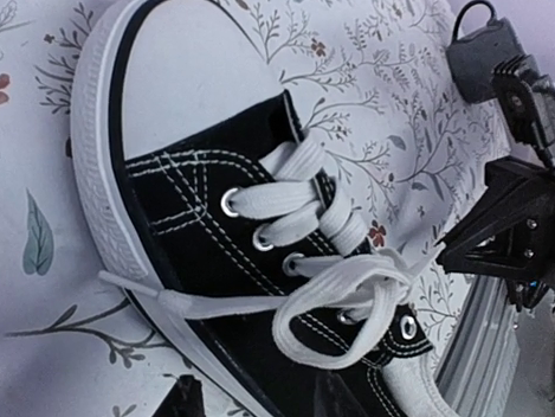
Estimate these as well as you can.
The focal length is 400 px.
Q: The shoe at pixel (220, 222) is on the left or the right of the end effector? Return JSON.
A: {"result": "left"}
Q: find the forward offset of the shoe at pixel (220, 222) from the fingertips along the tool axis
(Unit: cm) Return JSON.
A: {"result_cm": 4.4}
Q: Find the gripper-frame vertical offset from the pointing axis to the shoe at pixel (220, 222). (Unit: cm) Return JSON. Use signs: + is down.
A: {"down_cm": -2.4}
